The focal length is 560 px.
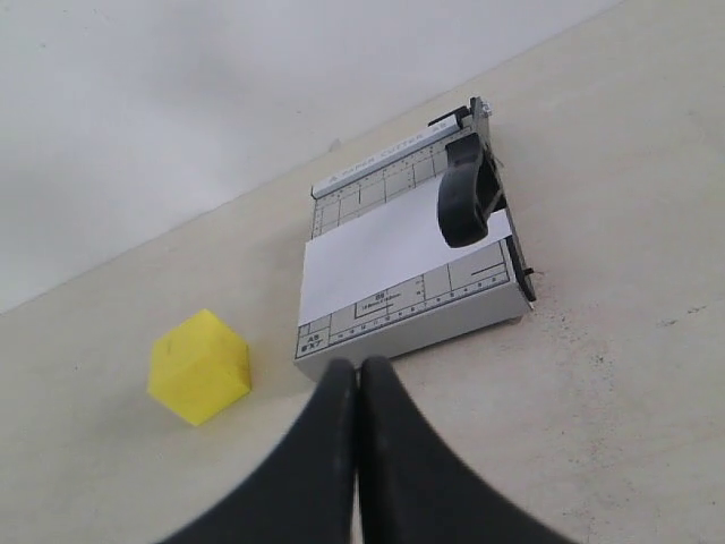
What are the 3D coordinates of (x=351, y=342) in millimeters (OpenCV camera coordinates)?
(-6, 69, 405)

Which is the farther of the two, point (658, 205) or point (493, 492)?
point (658, 205)

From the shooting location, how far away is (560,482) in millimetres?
301

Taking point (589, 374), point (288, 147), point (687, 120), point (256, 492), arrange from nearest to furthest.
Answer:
point (256, 492) < point (589, 374) < point (687, 120) < point (288, 147)

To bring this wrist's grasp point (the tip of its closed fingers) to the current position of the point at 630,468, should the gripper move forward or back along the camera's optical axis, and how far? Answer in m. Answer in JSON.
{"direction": "forward", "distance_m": 0.167}

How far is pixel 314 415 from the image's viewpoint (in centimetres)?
9.1

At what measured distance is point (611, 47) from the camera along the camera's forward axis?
1.782ft

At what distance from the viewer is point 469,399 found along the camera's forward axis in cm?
36.5

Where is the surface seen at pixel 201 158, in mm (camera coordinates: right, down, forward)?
(-211, -119, 741)

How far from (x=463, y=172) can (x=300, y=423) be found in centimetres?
19.6

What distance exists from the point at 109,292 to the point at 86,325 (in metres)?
0.06

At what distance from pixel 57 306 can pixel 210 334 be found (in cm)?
53.2

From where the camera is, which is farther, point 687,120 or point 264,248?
point 264,248

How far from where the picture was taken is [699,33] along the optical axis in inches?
19.07

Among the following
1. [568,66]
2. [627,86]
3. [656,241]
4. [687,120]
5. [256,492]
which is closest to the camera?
[256,492]

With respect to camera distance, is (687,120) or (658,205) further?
(687,120)

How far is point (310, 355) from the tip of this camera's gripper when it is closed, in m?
0.30

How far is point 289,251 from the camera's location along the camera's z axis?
24.17 inches

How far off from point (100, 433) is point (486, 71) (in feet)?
1.87

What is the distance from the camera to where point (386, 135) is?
67.0 centimetres

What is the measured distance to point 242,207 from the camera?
757 millimetres

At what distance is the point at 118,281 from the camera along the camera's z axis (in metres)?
0.82

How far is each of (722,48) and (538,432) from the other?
0.35 metres

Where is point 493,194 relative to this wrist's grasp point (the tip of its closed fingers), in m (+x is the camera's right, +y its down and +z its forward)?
(0.069, -0.060, 0.169)

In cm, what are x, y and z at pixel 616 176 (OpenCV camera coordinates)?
(19.4, -5.4, 42.6)

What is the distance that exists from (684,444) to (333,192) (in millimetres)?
375

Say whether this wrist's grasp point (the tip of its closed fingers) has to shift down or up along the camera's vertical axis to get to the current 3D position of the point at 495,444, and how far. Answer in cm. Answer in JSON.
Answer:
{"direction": "down", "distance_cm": 8.5}
